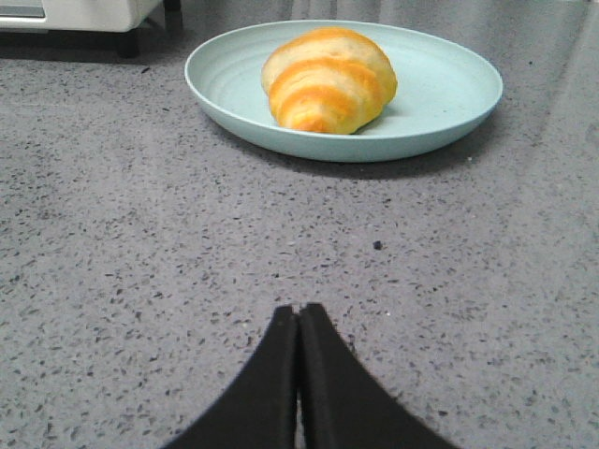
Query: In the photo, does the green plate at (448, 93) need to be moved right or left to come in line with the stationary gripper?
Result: Left
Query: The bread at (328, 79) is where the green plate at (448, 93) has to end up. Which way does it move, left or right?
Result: Left
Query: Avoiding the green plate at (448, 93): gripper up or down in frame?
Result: Down
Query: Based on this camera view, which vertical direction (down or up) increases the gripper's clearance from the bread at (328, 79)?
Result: Down
